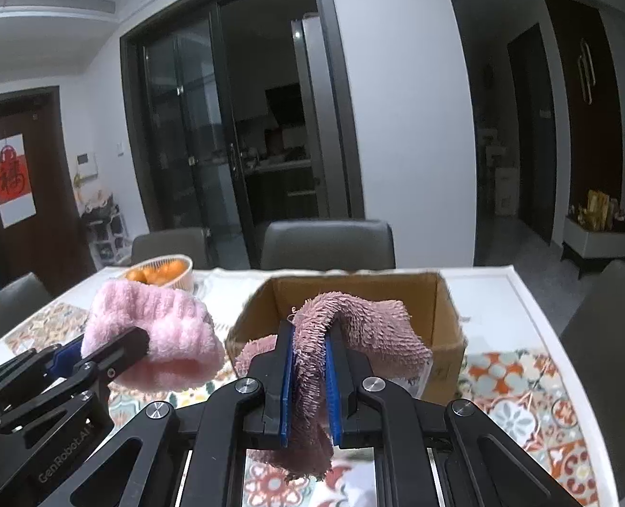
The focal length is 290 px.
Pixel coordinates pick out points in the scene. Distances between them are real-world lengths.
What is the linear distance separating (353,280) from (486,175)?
11.629 ft

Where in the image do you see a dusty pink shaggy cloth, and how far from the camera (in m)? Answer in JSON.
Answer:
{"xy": [372, 326], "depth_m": 0.130}

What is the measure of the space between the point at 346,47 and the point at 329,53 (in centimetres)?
9.1

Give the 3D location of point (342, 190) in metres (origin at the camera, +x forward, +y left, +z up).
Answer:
(1.588, -0.167, 0.344)

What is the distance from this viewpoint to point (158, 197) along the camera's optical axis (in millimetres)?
1977

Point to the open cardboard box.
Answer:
[442,304]

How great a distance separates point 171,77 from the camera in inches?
61.67

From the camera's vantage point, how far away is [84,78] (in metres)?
1.582

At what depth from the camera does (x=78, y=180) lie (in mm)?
1759

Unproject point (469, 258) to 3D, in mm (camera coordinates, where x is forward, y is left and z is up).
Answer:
(1418, -838, -28)

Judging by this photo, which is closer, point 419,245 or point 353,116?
point 353,116

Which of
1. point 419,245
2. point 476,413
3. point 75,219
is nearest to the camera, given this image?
point 476,413

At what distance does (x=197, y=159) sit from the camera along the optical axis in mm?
1764

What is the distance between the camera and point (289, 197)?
3604 mm

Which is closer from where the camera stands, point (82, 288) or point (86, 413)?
point (86, 413)

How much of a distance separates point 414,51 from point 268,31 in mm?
2125

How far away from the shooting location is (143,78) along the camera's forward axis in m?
1.590

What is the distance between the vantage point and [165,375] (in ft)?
0.481

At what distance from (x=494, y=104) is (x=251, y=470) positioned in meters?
4.075
